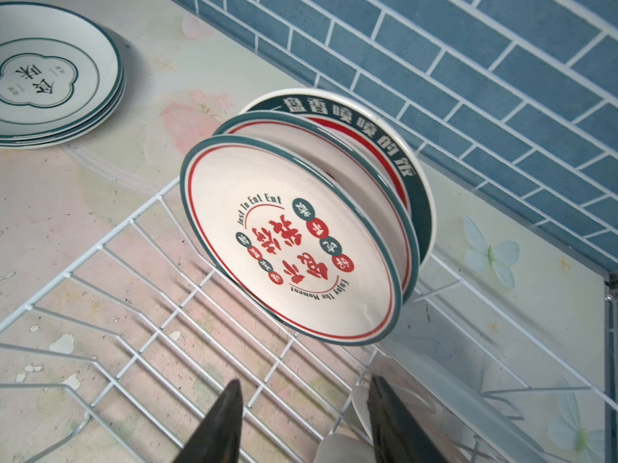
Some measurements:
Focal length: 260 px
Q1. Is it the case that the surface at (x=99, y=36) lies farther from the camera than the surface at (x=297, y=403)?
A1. Yes.

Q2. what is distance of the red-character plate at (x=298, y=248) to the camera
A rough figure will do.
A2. Approx. 20 cm.

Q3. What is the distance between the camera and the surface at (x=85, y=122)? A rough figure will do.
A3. Approx. 31 cm.

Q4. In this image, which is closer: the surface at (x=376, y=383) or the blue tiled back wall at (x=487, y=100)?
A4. The surface at (x=376, y=383).

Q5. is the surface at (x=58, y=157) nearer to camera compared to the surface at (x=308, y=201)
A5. No.

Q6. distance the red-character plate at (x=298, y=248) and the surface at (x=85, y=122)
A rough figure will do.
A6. Approx. 31 cm.

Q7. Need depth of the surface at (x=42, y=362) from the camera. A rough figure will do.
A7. Approx. 24 cm.

